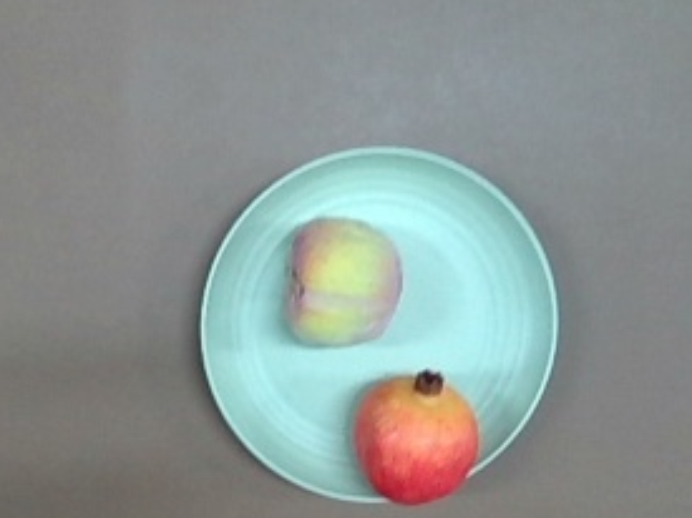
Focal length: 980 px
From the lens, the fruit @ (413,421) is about 23.1 inches away.
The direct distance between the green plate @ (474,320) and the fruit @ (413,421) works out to 3.5 inches.
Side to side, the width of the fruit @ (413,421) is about 2.9 inches.
